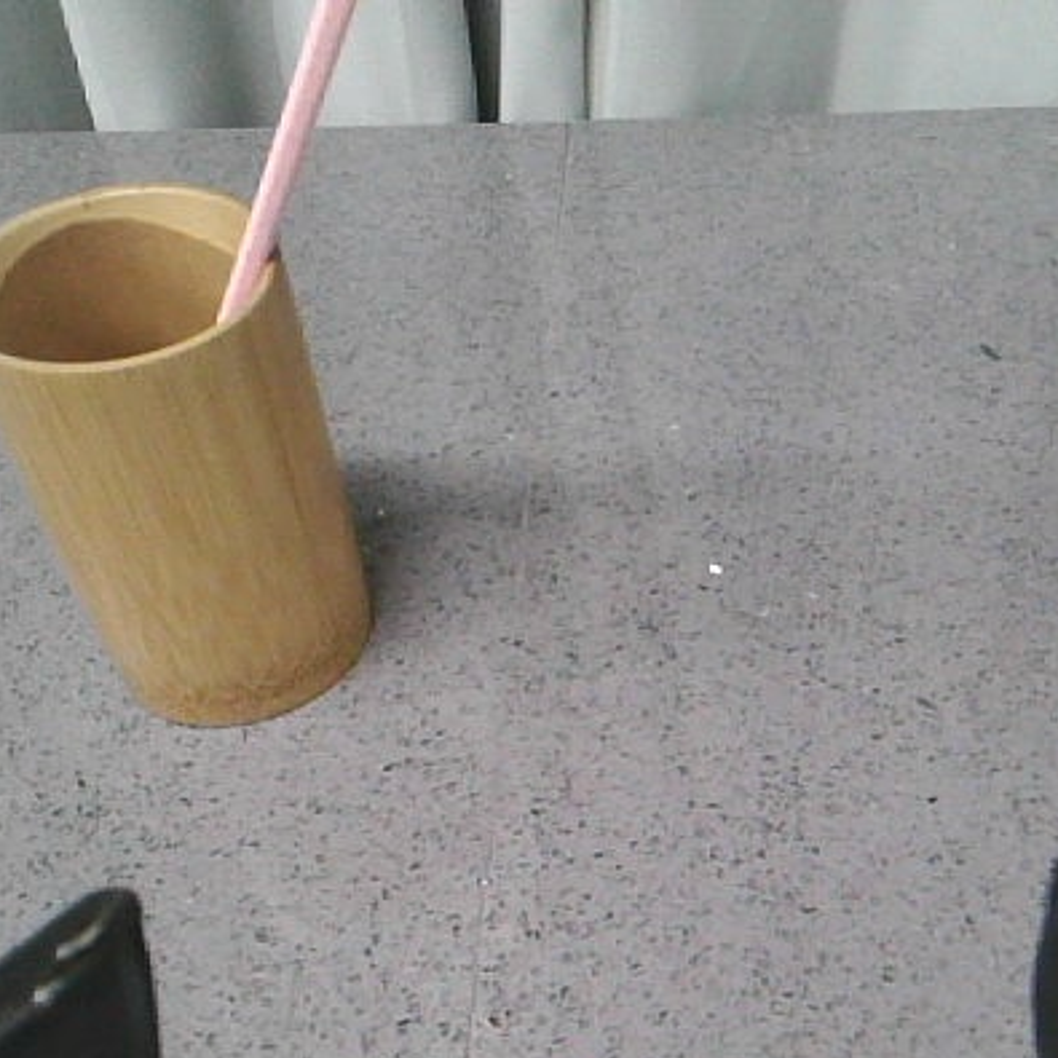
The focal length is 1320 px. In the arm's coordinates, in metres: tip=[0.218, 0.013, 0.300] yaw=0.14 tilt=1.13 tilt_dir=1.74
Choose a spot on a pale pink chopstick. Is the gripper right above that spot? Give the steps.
Pale pink chopstick: pixel (317, 54)
Going straight down, the gripper lands: below the picture
Error right in the picture ≈ -0.058 m
Error up in the picture ≈ 0.221 m
Picture right, in the arm's axes = (cos(yaw), sin(yaw)) = (cos(0.14), sin(0.14)) = (0.990, 0.140)
Picture up, in the arm's axes = (-sin(yaw), cos(yaw)) = (-0.140, 0.990)
Move = error right * picture right + error up * picture up = -0.058 * (0.990, 0.140) + 0.221 * (-0.140, 0.990) = (-0.088, 0.211) m
New position = tip + move = (0.218, 0.013) + (-0.088, 0.211) = (0.130, 0.224) m
Length of the move = sqrt((-0.088)^2 + 0.211^2) = 0.229 m
Lined up (within 0.02 m)? 0.229 >= 0.02, so no
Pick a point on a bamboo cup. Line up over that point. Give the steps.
Bamboo cup: pixel (162, 429)
Going straight down, the gripper lands: below the picture
Error right in the picture ≈ -0.106 m
Error up in the picture ≈ 0.184 m
Picture right, in the arm's axes = (cos(yaw), sin(yaw)) = (cos(0.14), sin(0.14)) = (0.990, 0.140)
Picture up, in the arm's axes = (-sin(yaw), cos(yaw)) = (-0.140, 0.990)
Move = error right * picture right + error up * picture up = -0.106 * (0.990, 0.140) + 0.184 * (-0.140, 0.990) = (-0.131, 0.167) m
New position = tip + move = (0.218, 0.013) + (-0.131, 0.167) = (0.087, 0.180) m
Length of the move = sqrt((-0.131)^2 + 0.167^2) = 0.212 m
Lined up already (within 0.02 m)? 0.212 >= 0.02, so no
